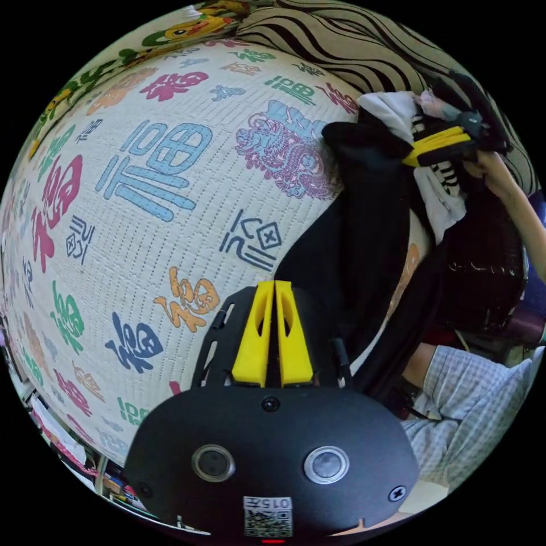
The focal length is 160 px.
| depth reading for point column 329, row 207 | 7.6 inches |
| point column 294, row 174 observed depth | 7.2 inches |
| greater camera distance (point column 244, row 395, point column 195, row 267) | point column 195, row 267 |
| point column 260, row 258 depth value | 7.0 inches |
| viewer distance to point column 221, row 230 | 6.5 inches |
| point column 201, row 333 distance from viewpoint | 6.4 inches |
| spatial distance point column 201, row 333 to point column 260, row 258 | 4.3 inches |
